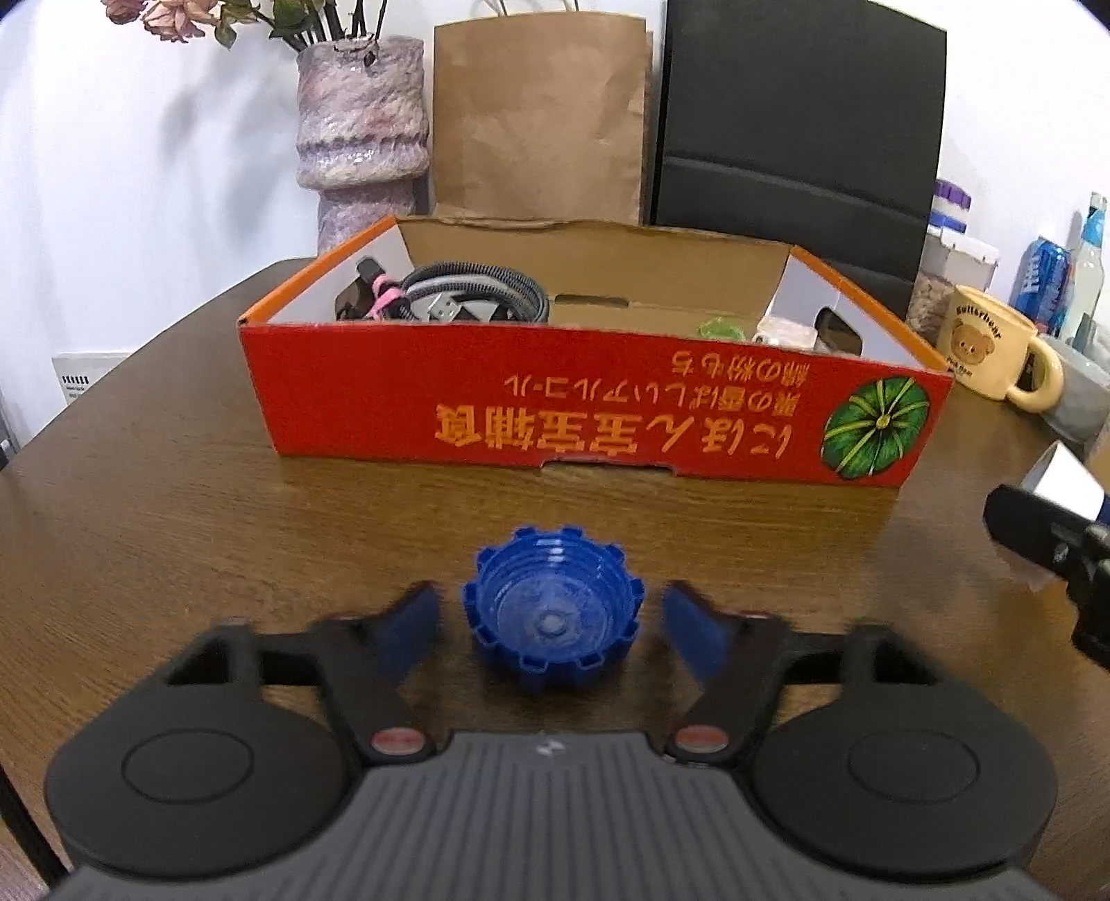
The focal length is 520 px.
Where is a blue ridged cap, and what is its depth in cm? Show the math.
Pixel: (553, 601)
Opposite edges: (465, 608), (639, 608)
Size in pixels = 639 - 465 = 174 px
Real size: about 4.9 cm
Distance = focal length * real size / size in pixels = 520 * 4.9 / 174 = 14.6 cm
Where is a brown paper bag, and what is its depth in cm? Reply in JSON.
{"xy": [538, 98], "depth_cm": 37.9}
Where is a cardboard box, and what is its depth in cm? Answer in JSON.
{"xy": [618, 380], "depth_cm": 19.4}
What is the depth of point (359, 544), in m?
0.187
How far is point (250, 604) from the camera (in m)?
0.159
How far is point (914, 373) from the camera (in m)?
0.184
